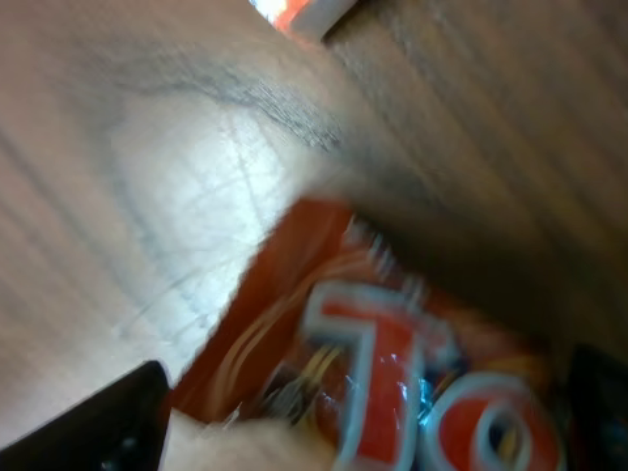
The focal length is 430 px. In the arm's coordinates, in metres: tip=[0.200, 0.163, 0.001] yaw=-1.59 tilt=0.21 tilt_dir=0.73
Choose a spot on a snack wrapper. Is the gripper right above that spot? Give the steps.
Snack wrapper: at (346, 352)
Where the gripper would land: (357, 389)
Gap right in the image: about 0.000 m
Gap up in the image: about 0.016 m
Image right, in the arm's axes = (cos(yaw), sin(yaw)) = (cos(-1.59), sin(-1.59)) = (-0.019, -1.000)
Image up, in the arm's axes = (-sin(yaw), cos(yaw)) = (1.000, -0.019)
Move = gap right * image right + gap up * image up = 0.000 * (-0.019, -1.000) + 0.016 * (1.000, -0.019) = (0.016, 0.000) m
New position = tip + move = (0.200, 0.163) + (0.016, 0.000) = (0.216, 0.163) m
Distance to move = sqrt(0.016^2 + 0.000^2) = 0.016 m
Lined up (within 0.02 m)? 0.016 < 0.02, so yes
